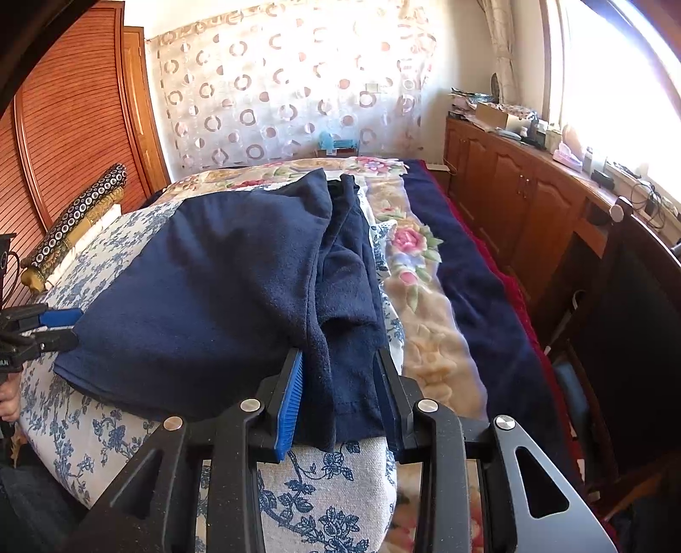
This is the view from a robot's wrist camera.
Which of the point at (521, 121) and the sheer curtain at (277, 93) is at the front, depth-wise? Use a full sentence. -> Of the point at (521, 121) and the sheer curtain at (277, 93), the lower depth value goes to the point at (521, 121).
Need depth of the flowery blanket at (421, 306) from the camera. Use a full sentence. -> From the look of it, the flowery blanket at (421, 306) is 0.62 metres from the camera.
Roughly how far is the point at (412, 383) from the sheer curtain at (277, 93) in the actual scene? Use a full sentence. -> The real-world distance between the point at (412, 383) and the sheer curtain at (277, 93) is approximately 2.23 metres.
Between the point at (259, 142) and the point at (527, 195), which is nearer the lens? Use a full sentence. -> Comparing the point at (527, 195) with the point at (259, 142), the nearer to the camera is the point at (527, 195).
